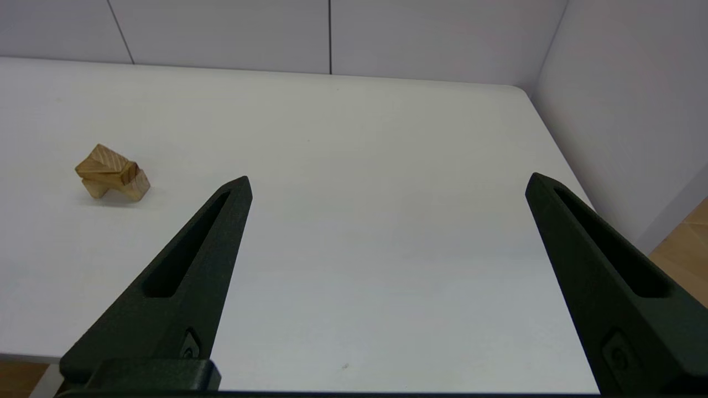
Based on this photo, what's the distance between the arched building blocks @ (123, 188) and the rectangular building blocks @ (108, 171) (m)? Leave out the unit.
0.024

Estimate the arched building blocks @ (123, 188)'s real width, not how big it looks in the image. In m, please. Leave out the unit.
0.077

Can you tell how far the rectangular building blocks @ (108, 171) is from the camera (m)? Leave out the unit.
0.406

